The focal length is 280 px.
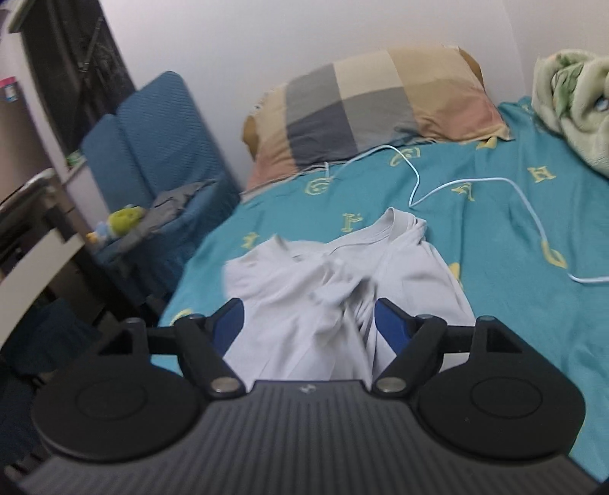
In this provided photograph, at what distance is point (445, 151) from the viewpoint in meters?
0.53

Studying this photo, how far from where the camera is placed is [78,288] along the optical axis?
103.7 centimetres

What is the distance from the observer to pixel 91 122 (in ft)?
3.84

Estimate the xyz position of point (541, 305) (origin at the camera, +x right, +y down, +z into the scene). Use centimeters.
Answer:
(23.5, 7.1, 20.7)

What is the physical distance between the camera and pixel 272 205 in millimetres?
617

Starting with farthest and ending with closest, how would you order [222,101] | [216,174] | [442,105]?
1. [216,174]
2. [222,101]
3. [442,105]

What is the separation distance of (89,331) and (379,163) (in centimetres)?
121.6

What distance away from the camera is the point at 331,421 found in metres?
0.05

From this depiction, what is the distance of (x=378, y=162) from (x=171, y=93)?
36.00 inches

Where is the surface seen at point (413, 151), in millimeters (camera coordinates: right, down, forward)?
(225, -180, 561)

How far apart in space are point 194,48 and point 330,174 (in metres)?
0.82

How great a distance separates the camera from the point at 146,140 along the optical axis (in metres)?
1.03

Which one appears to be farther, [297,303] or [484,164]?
[484,164]

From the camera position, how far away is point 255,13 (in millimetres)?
777

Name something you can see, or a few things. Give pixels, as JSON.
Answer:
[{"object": "white cable", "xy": [477, 179]}, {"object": "green blanket", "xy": [571, 107]}, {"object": "bunched shirt", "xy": [316, 289]}]

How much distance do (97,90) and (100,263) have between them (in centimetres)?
116.0

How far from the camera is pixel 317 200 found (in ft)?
1.84
